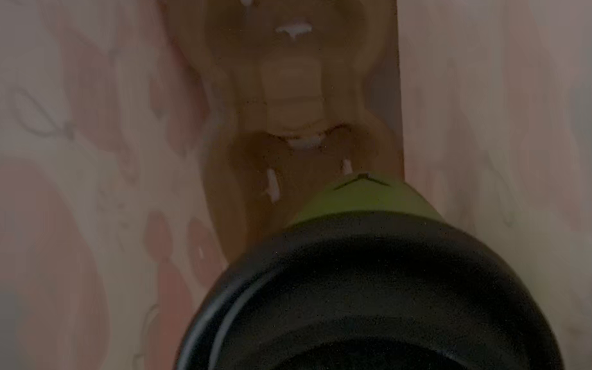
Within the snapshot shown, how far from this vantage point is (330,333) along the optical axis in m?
0.074

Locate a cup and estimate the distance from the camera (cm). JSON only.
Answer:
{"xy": [369, 342], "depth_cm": 7.4}

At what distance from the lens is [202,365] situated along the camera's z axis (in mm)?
92

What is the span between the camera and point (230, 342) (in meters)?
0.084

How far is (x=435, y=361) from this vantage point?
7.3 cm

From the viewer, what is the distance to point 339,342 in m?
0.075

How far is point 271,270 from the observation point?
8.7 cm

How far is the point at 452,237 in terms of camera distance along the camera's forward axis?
83 mm
